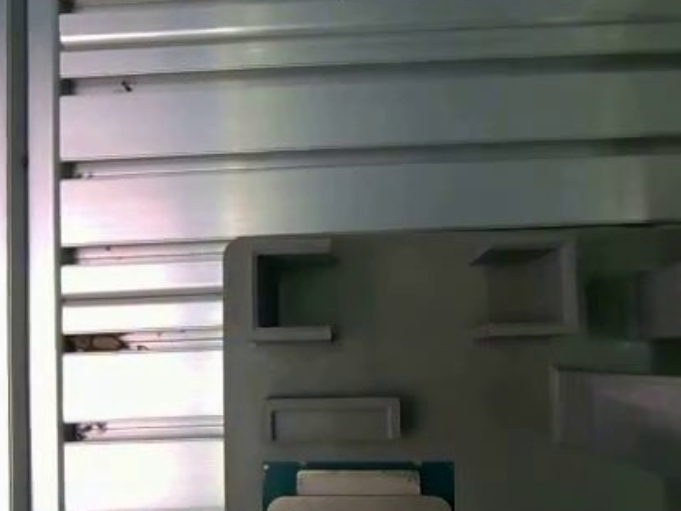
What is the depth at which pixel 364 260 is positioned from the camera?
0.948ft

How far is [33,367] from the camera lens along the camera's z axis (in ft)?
0.940

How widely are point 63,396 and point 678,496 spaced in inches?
10.76

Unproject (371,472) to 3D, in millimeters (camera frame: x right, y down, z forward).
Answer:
(7, 50, 149)

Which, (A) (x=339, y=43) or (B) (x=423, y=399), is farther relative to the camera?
(A) (x=339, y=43)

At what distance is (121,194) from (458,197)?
0.153 metres

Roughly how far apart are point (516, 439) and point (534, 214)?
0.328ft

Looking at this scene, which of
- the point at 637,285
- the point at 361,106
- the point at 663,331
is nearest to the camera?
the point at 663,331

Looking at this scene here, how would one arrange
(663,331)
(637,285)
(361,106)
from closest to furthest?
(663,331), (637,285), (361,106)

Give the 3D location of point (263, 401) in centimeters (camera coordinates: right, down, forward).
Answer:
(-3.3, 6.3, 27.8)

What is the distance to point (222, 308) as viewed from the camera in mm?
291

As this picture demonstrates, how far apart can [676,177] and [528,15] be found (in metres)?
0.101

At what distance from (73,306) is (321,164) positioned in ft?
0.427

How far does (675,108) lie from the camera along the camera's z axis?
307 millimetres

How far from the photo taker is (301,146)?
0.302m

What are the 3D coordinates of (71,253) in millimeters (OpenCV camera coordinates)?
(-123, -1, 297)

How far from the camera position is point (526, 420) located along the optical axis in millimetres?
279

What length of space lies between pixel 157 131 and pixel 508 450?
8.33 inches

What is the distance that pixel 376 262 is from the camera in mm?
289

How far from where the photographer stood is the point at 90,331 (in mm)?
291

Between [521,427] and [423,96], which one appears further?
[423,96]

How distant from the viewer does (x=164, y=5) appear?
312mm

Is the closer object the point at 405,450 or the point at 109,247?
the point at 405,450
